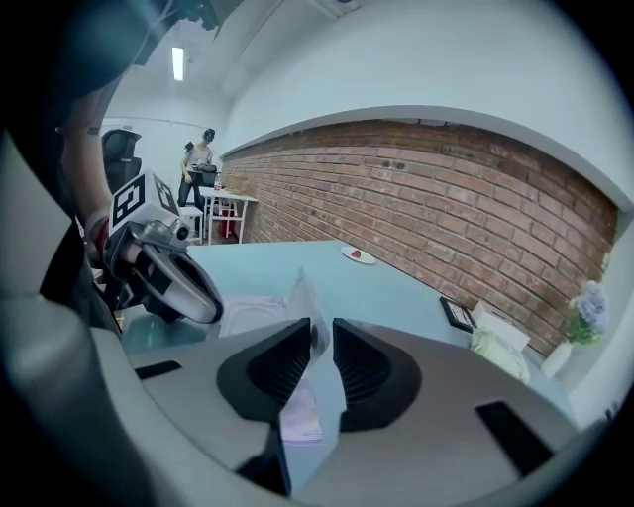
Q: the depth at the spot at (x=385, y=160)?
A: 0.629 metres.
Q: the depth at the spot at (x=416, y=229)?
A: 0.567 metres.
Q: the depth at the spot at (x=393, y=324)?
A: 0.290 metres.
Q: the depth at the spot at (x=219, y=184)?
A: 1.511 metres.
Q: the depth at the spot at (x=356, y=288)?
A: 0.398 metres.
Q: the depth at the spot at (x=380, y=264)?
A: 0.625 metres.
